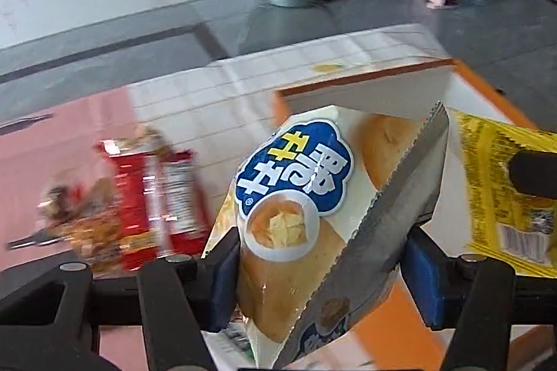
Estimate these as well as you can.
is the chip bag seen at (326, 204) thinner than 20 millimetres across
No
